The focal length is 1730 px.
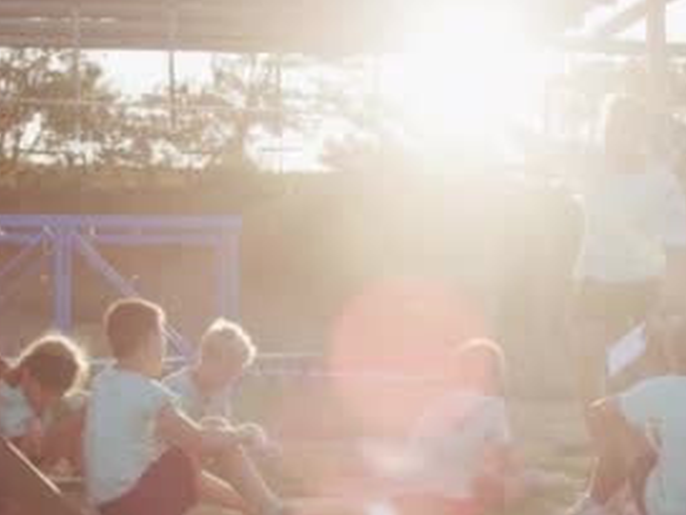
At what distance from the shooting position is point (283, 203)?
1166 inches

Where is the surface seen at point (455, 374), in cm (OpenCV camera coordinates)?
(50, 53, 774)

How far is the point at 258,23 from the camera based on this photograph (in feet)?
51.4

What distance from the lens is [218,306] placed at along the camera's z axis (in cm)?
1813

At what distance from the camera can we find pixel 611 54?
16.2 m

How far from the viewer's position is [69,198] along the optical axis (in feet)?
97.2

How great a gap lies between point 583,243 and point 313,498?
1792mm

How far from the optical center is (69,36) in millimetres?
15991

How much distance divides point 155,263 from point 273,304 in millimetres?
2153

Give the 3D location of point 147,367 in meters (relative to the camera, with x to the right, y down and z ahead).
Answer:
(-0.77, 0.43, 6.88)

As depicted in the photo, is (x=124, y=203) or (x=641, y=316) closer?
(x=641, y=316)

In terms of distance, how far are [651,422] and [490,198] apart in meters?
15.2

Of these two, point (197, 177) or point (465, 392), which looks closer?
point (465, 392)

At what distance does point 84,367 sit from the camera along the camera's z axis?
26.9 feet

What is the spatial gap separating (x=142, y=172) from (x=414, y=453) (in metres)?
24.6

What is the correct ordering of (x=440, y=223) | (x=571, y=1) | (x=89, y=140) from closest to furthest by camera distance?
1. (x=571, y=1)
2. (x=440, y=223)
3. (x=89, y=140)

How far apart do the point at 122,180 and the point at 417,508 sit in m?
24.6

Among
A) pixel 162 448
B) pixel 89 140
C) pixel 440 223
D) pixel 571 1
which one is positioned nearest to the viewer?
pixel 162 448

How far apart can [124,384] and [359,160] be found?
2525 cm

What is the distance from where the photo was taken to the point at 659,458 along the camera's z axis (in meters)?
6.64

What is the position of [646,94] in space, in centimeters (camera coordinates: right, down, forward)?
(216, -116, 1220)

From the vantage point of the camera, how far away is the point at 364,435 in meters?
12.3

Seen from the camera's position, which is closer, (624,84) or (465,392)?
(465,392)
